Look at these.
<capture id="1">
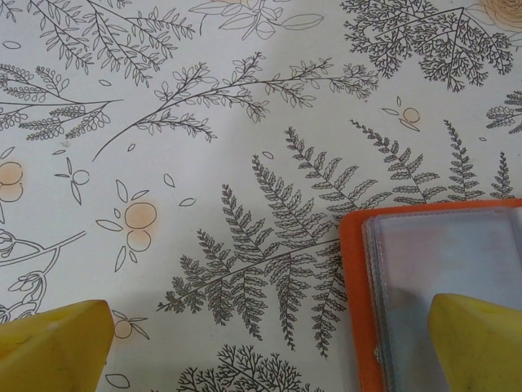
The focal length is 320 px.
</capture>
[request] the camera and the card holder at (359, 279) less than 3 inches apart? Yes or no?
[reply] no
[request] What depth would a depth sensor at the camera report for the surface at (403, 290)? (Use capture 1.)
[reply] about 4.4 inches
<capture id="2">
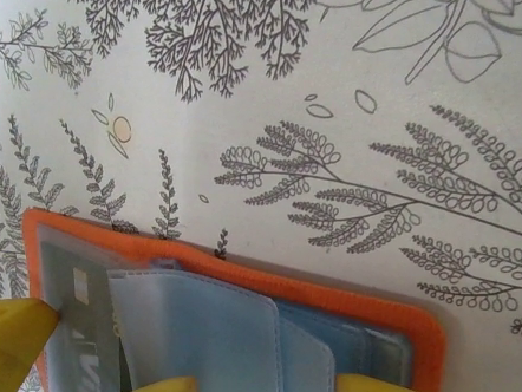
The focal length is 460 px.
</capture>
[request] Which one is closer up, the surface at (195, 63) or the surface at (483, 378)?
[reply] the surface at (483, 378)
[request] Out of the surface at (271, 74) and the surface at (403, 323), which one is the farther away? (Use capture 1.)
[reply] the surface at (271, 74)
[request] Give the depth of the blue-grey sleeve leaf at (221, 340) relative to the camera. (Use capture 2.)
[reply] about 4.6 inches
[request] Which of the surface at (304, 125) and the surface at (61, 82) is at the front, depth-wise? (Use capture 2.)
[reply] the surface at (304, 125)
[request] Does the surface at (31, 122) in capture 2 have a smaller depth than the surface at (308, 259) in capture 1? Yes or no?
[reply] no
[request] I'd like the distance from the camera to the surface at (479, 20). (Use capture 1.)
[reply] about 6.2 inches
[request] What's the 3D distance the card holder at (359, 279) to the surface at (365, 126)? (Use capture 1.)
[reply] about 2.6 inches
